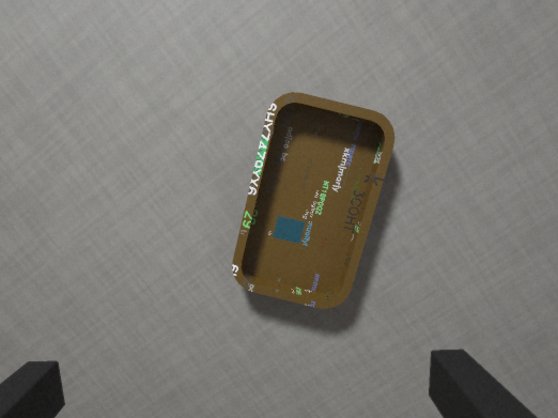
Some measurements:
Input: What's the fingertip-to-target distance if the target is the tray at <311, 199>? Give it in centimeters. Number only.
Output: 13.2
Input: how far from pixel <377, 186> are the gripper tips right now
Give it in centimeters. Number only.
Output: 13.3
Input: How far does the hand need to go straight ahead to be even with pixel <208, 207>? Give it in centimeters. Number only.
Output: 12.8
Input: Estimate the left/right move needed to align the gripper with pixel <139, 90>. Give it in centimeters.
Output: left: 6.2
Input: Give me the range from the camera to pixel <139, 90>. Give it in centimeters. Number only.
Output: 23.3
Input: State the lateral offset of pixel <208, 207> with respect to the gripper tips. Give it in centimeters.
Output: left: 2.6
